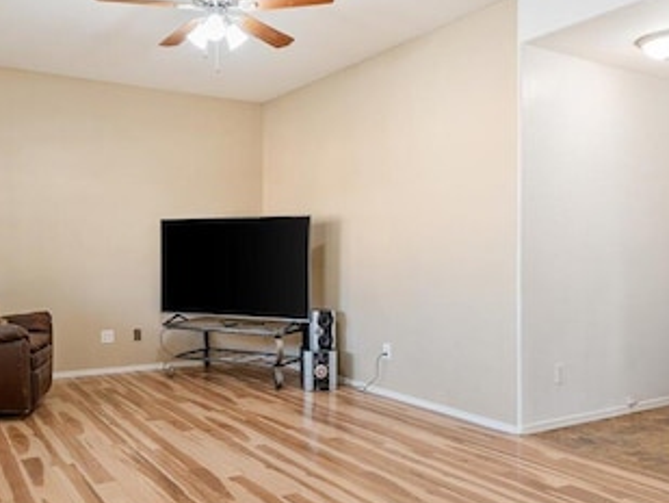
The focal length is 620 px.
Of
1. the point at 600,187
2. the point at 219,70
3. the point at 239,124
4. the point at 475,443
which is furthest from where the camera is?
the point at 239,124

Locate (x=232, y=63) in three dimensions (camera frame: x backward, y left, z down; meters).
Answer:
(-5.18, 0.88, -1.57)

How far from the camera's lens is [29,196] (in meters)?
5.16

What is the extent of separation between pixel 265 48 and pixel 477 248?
2222 millimetres

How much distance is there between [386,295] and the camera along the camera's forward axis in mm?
4994

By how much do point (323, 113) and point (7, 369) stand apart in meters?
3.42

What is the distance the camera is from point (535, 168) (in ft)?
13.4

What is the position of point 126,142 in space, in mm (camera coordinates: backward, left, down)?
(-5698, 1982, -1030)

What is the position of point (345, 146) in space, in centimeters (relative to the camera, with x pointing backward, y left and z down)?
(-542, -6, -90)

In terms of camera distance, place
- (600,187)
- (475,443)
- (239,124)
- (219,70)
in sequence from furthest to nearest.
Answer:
(239,124) → (219,70) → (600,187) → (475,443)

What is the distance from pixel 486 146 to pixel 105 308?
3570 mm

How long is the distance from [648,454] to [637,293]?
1.38 metres

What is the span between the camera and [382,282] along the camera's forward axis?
5.04 m

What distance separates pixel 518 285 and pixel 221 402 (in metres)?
2.27

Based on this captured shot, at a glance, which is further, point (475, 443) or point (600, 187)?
point (600, 187)

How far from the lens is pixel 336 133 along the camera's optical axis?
5524 mm

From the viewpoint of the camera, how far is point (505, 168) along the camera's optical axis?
409cm

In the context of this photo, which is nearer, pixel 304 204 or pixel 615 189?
pixel 615 189

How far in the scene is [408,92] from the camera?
4804 mm

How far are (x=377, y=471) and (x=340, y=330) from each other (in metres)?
2.31

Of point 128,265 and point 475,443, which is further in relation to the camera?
point 128,265

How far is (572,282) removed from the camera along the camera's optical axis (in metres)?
4.33

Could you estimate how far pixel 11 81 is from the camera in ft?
16.7
